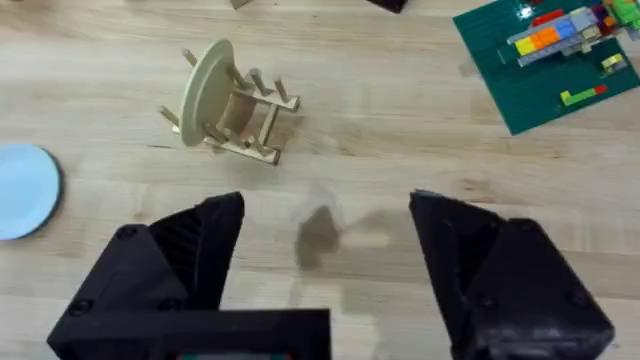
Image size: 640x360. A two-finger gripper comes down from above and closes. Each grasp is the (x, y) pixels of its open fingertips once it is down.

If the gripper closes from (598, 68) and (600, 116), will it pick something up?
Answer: No

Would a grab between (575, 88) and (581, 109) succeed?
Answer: Yes

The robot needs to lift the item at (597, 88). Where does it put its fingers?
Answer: [[575, 86], [586, 110]]

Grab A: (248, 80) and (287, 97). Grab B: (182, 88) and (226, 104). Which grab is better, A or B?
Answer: B

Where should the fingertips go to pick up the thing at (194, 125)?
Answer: [[185, 75], [229, 106]]

